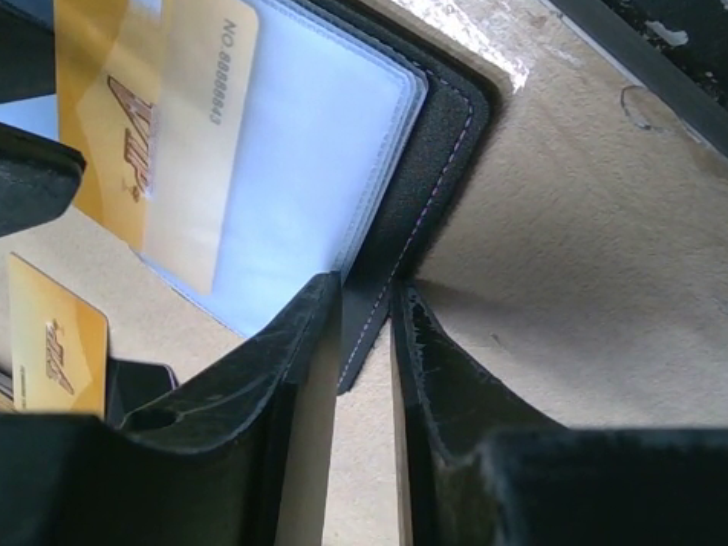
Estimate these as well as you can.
<question>Exercise: find the lateral displacement from the fingertips to the gold VIP card seen at column 158, row 32. Reply in plain English.</question>
<answer>For the gold VIP card seen at column 158, row 32: 4.3 cm left.</answer>
<question>Tell me whether the jaws would still fall short of the gold VIP card seen at column 158, row 32 once pushed 9 cm along their axis. Return a boolean.</question>
<answer>False</answer>
